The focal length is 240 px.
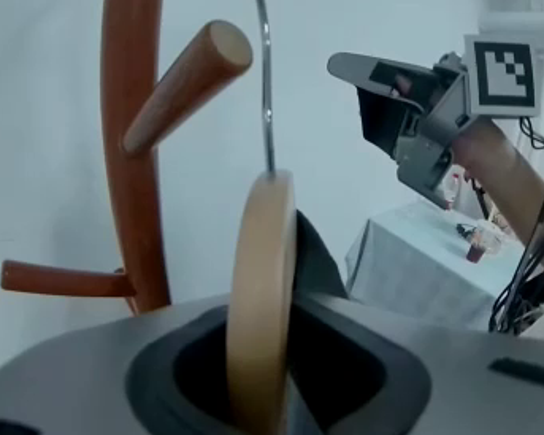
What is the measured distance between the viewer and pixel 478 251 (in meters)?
0.672

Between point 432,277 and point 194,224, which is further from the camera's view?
point 432,277

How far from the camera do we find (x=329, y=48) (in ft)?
1.731

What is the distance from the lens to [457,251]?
747 mm

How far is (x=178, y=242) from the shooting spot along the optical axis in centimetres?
55.7

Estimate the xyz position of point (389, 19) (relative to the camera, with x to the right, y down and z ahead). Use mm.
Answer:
(390, -624, 567)

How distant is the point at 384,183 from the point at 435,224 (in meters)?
0.299

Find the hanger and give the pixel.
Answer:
(256, 305)

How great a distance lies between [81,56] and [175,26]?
187 mm

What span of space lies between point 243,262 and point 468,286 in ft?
2.744

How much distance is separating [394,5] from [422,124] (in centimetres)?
75.0

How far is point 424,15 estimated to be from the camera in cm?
62.2

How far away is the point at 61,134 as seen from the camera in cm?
33.5

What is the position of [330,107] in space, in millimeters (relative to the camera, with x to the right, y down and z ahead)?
(166, -304, 609)

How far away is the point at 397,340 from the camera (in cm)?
6.8

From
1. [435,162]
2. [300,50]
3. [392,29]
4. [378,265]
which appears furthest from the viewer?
[378,265]

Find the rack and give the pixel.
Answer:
(137, 88)

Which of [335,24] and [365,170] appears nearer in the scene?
[335,24]

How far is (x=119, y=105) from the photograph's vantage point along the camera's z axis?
0.111 meters
